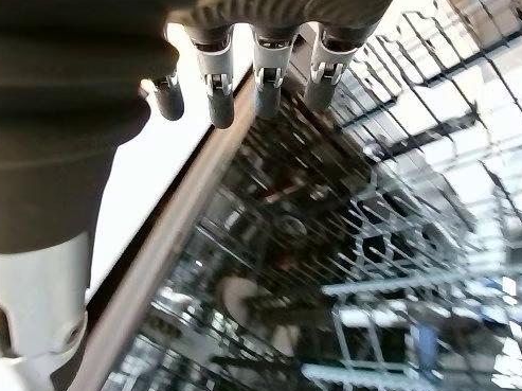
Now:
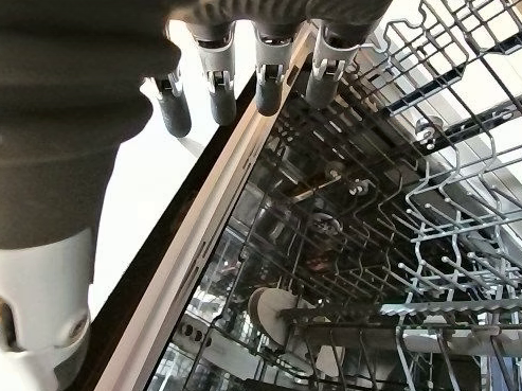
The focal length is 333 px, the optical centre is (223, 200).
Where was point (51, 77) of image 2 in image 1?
on the gripper
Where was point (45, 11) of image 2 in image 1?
on the gripper
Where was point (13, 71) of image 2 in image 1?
on the gripper
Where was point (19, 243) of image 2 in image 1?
on the gripper
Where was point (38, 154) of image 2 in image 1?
on the gripper
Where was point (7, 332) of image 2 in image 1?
on the gripper
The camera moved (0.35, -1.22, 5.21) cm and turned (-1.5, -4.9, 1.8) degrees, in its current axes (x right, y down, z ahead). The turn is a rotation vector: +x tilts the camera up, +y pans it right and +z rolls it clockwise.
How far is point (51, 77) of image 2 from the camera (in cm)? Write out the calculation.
Match in image 1: it moves with the camera, so can't triangulate
Depth by eye ≈ 4.5 cm
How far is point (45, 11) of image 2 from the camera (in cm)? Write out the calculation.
Match in image 1: it moves with the camera, so can't triangulate
Depth by eye ≈ 4.1 cm
